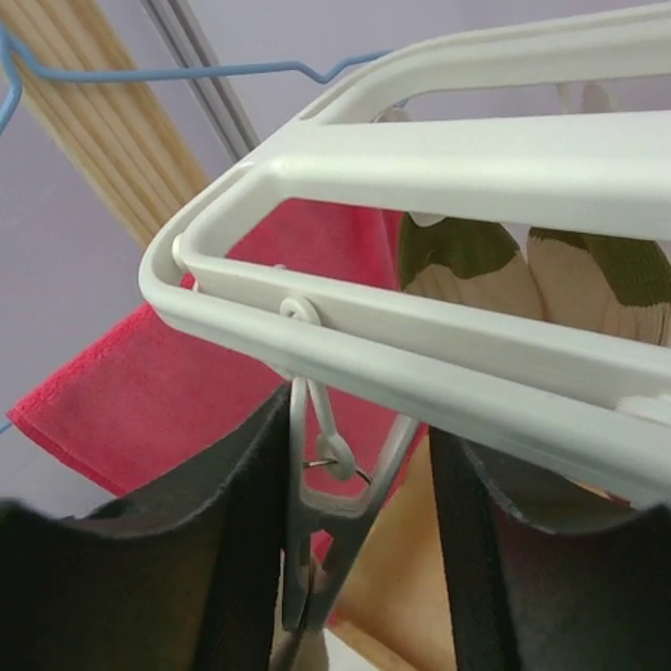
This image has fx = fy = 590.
Teleop check — nudging the hand 200 millimetres forward, would it still be short of the red-pink cloth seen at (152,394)? Return a boolean.
Answer:
false
Where's the red-pink cloth relative to the claw, left or right?
Answer:
left
